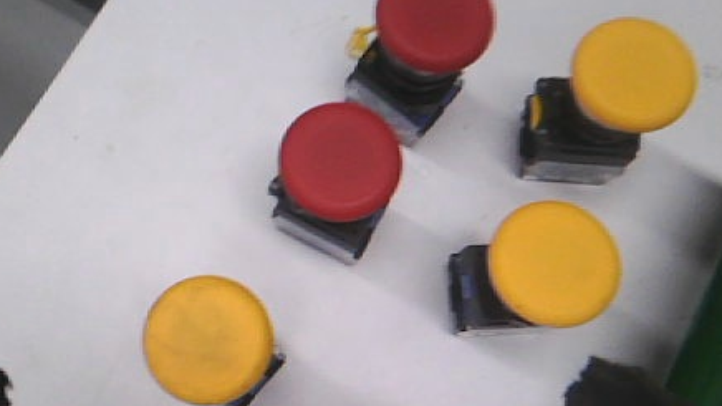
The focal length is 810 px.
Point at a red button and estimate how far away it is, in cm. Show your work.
Pixel: (341, 154)
Opposite edges: (280, 162), (401, 162)
Size in the image = 401 - 280 = 121 px
True size ≈ 3.7 cm
Depth = focal length × true size / size in the image = 810 × 3.7 / 121 = 24.8 cm
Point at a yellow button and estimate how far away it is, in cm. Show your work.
Pixel: (550, 257)
Opposite edges: (489, 263), (620, 263)
Size in the image = 620 - 489 = 131 px
True size ≈ 3.8 cm
Depth = focal length × true size / size in the image = 810 × 3.8 / 131 = 23.5 cm
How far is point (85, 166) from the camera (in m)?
0.324
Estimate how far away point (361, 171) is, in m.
0.246
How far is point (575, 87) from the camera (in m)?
0.257
